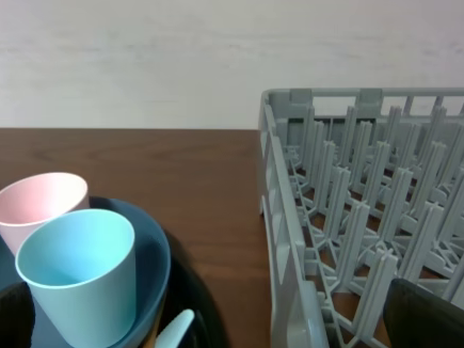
Which border of the frame, left or right, lies furthest from the cup? Answer: Right
Could a small leftward step, from the camera's view, help line the gripper up with the cup? Answer: Yes
